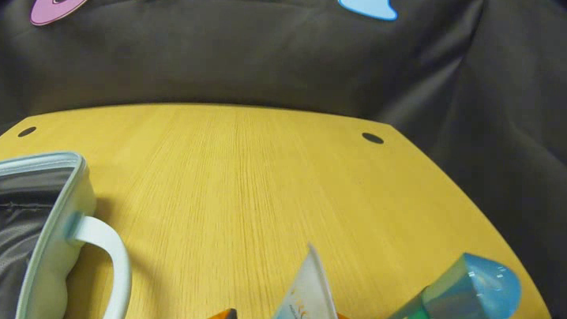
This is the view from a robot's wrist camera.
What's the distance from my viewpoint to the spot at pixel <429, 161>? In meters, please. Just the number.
0.517

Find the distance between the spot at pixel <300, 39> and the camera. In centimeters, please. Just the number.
52.0

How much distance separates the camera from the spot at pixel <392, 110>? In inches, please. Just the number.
26.1

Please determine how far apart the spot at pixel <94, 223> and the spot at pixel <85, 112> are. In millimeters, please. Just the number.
514

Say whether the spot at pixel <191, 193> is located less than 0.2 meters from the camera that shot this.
no

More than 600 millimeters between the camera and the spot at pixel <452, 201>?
no

